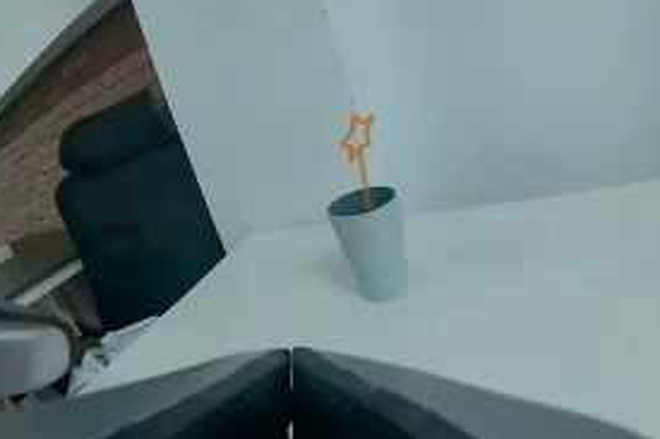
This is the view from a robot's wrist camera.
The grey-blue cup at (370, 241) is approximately 63 millimeters in width.
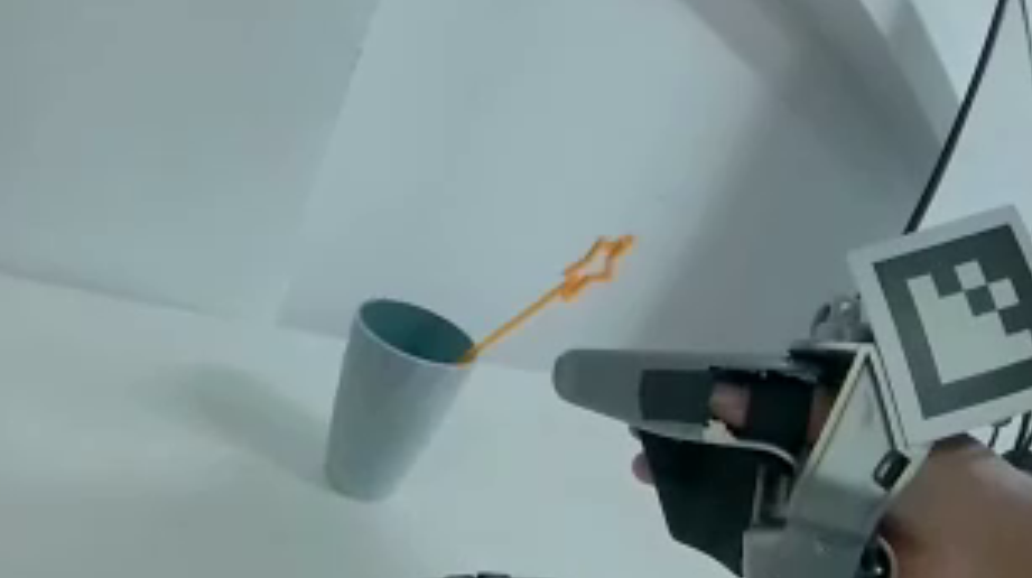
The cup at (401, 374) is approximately 63 millimeters in width.
